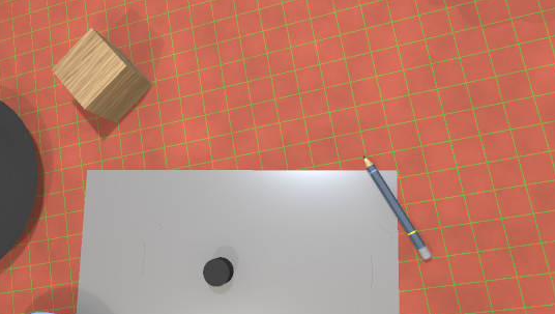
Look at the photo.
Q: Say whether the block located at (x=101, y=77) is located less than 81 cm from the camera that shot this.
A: yes
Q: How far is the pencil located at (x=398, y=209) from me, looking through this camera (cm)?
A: approximately 40.0 cm
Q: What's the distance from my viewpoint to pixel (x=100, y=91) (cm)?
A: approximately 40.4 cm
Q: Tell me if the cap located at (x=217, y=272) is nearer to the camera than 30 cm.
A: no
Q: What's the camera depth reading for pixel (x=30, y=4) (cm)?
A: approximately 50.3 cm
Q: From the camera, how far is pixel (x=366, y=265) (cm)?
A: approximately 40.3 cm
